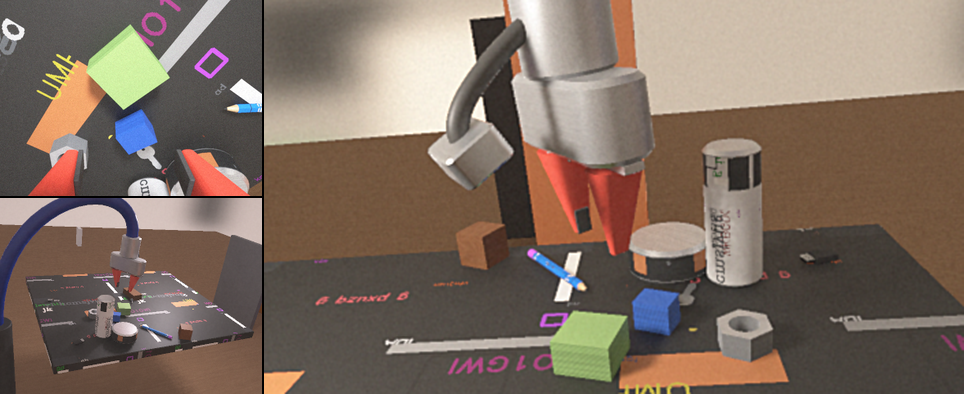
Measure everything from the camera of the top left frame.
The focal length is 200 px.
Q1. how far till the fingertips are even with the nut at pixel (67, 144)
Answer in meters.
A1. Roughly 0.086 meters

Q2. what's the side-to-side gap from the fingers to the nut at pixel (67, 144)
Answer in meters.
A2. 0.052 meters to the left

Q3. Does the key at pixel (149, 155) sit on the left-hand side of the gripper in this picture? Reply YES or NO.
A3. NO

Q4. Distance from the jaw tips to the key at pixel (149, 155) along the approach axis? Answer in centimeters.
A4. Roughly 10.1 centimeters

